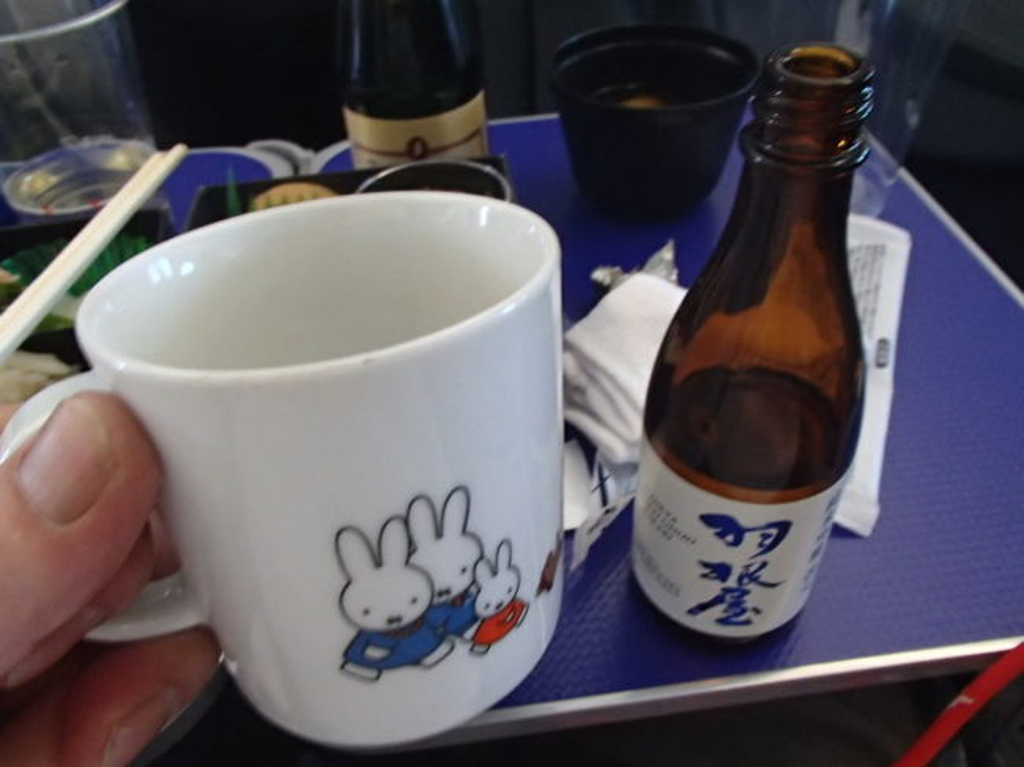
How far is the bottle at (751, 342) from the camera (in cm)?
20.1
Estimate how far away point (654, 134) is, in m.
0.374
